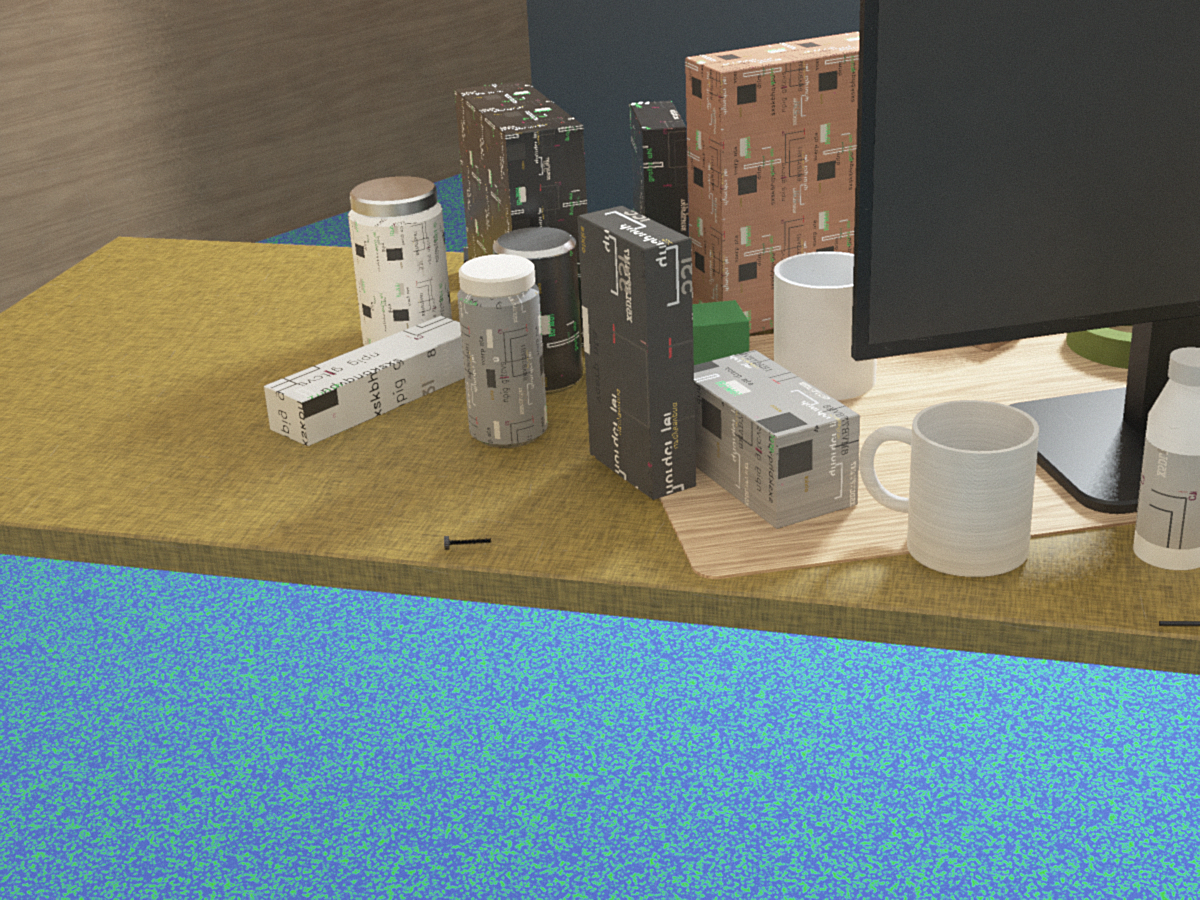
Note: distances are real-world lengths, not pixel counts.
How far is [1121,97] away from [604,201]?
185.1cm

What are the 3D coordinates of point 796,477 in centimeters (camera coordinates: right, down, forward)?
(13.1, 1.8, 110.0)

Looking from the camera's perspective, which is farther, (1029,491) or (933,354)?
(933,354)

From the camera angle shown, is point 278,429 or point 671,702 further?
point 671,702

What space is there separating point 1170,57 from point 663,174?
1.556ft

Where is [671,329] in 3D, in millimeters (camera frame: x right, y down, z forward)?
(48, -81, 1107)

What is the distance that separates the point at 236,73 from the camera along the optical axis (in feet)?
11.376

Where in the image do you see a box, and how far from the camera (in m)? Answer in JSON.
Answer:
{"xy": [774, 439], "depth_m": 1.082}

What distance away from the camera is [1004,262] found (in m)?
1.095

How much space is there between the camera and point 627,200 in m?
2.861

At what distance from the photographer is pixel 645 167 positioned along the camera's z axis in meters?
1.411

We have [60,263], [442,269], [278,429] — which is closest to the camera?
[278,429]

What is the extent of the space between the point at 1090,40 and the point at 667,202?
0.462 meters

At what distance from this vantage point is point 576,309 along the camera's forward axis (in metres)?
1.316

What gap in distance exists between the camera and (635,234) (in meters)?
1.099

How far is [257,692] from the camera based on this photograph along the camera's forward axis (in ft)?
6.740

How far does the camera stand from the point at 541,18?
275.7 cm

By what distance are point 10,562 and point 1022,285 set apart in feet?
5.669
